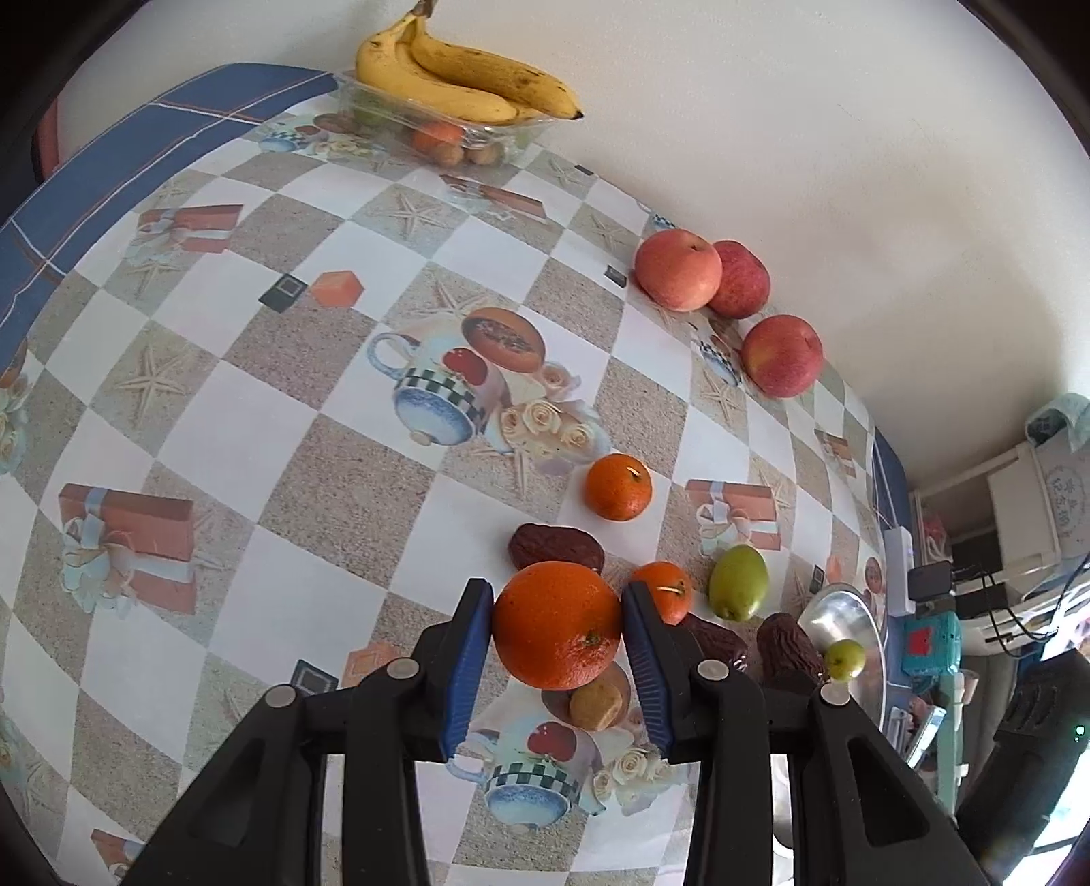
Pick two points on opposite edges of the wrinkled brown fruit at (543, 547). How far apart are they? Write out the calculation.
Real span ≈ 4.4 cm
Edges: (508, 545), (605, 552)
Apparent span = √((605 − 508)² + (552 − 545)²) = 97 px
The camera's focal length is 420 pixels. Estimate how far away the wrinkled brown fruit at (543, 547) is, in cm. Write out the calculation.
Depth = focal length × real span / apparent span = 420 × 4.4 / 97 = 19.1 cm
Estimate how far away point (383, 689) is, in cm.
6.8
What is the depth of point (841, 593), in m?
0.27
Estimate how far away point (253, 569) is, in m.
0.14
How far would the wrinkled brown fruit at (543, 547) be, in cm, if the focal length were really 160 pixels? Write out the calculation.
Depth = focal length × real span / apparent span = 160 × 4.4 / 97 = 7.3 cm
